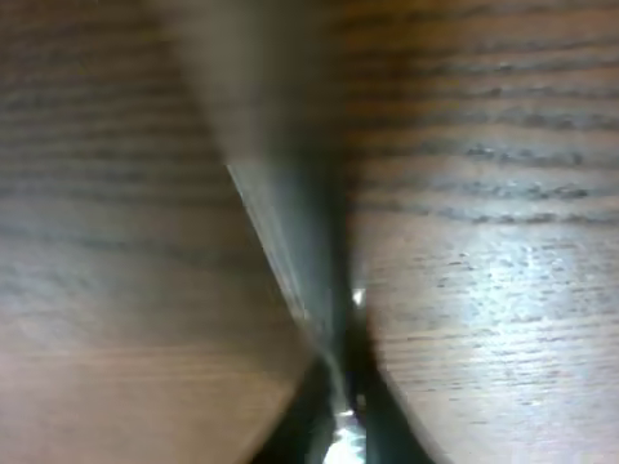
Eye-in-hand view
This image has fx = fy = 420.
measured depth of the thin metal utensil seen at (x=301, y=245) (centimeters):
7.8
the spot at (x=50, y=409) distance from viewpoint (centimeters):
11.3
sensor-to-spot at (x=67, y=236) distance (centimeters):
8.3
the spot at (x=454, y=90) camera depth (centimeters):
6.1
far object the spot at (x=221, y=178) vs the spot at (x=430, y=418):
spot at (x=430, y=418)
